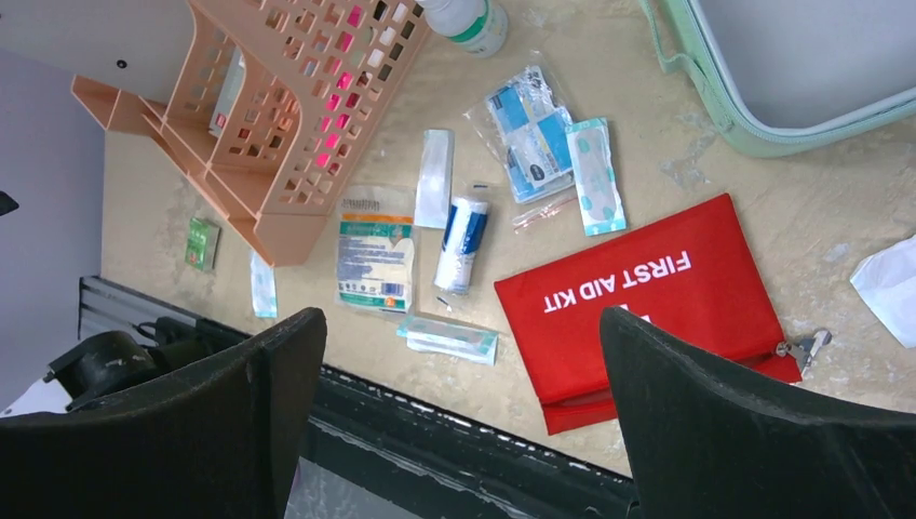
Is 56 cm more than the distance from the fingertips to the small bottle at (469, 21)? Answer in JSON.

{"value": true}

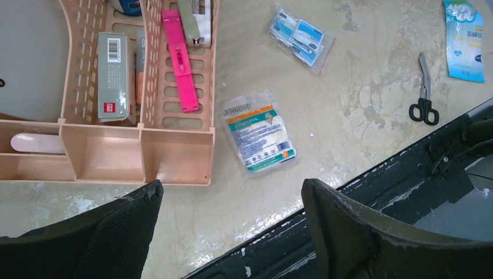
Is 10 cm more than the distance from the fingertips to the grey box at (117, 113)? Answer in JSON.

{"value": false}

